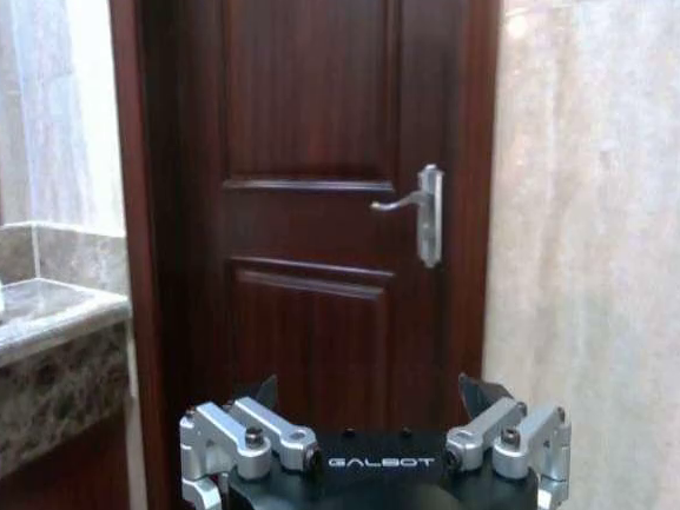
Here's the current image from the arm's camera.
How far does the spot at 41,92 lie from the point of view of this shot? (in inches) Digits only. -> 41.1
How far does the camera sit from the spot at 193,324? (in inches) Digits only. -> 40.4
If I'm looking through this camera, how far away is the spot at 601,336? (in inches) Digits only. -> 21.8
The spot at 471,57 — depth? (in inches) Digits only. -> 22.8
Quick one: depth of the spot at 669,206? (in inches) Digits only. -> 19.9
